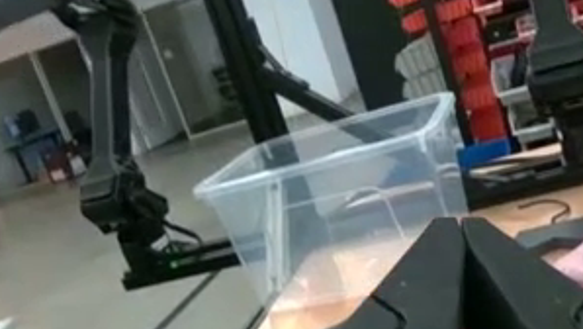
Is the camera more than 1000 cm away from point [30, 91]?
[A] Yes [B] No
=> [B]
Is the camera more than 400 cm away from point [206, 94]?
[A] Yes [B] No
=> [A]
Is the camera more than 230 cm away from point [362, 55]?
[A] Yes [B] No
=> [A]
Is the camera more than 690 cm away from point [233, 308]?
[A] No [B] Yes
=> [A]
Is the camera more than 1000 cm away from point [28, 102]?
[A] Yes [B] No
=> [B]
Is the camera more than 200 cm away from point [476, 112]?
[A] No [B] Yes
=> [B]
